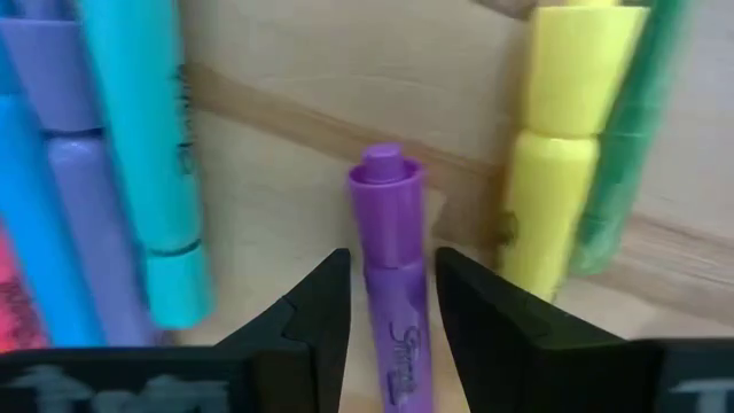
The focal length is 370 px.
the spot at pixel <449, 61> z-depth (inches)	3
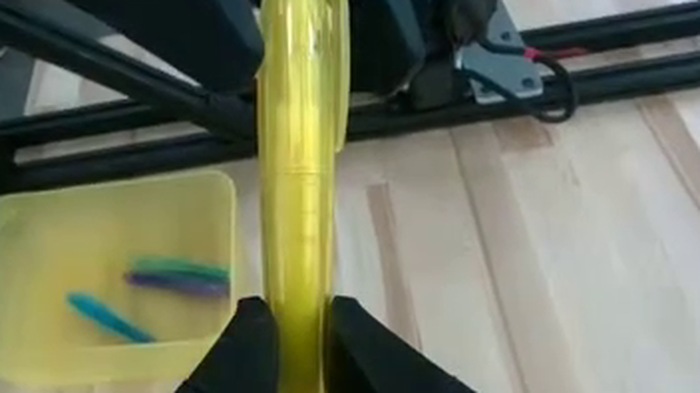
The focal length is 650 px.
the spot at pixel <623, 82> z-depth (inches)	21
